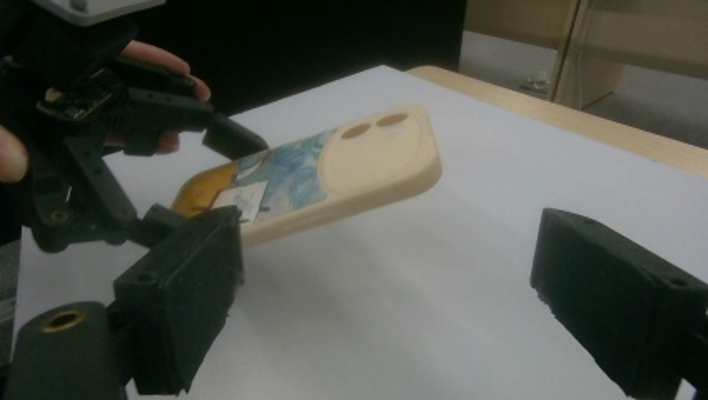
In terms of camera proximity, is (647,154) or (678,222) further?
(647,154)

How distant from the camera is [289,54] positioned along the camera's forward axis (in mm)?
1126

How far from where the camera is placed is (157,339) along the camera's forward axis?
0.06 m

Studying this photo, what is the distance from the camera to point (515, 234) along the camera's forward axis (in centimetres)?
27.6

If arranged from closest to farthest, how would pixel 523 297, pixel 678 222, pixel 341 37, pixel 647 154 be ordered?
pixel 523 297 < pixel 678 222 < pixel 647 154 < pixel 341 37

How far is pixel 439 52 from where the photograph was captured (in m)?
1.42

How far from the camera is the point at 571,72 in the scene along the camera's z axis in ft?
5.12

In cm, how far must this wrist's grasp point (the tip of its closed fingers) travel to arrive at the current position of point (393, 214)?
19.5

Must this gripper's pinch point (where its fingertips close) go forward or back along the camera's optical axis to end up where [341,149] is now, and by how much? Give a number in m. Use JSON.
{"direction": "forward", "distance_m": 0.083}

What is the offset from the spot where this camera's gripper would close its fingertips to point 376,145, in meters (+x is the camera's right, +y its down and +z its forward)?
(0.003, -0.034, 0.073)

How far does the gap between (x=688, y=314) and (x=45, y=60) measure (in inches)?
8.60

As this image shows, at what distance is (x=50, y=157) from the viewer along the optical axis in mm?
156

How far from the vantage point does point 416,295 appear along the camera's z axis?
9.39 inches

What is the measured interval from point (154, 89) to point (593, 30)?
170.5cm

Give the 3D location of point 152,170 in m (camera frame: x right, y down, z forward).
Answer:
(-0.216, -0.032, 0.388)

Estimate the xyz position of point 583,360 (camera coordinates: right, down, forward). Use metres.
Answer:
(0.125, 0.088, 0.196)

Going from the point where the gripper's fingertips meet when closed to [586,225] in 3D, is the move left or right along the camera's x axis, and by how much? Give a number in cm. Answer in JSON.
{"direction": "right", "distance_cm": 4.6}

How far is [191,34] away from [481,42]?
2.39 metres

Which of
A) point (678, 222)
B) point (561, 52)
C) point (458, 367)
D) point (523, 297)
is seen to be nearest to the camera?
point (458, 367)

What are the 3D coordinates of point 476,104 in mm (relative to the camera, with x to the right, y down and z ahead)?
(156, -122, 460)

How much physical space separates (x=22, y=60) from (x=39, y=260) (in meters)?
0.22

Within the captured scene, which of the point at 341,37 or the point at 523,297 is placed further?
the point at 341,37

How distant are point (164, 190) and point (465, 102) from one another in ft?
1.20

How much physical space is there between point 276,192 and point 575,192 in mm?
260

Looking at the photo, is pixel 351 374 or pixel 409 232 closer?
pixel 351 374

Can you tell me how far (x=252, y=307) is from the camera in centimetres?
24.1

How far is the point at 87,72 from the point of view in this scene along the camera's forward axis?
0.536ft
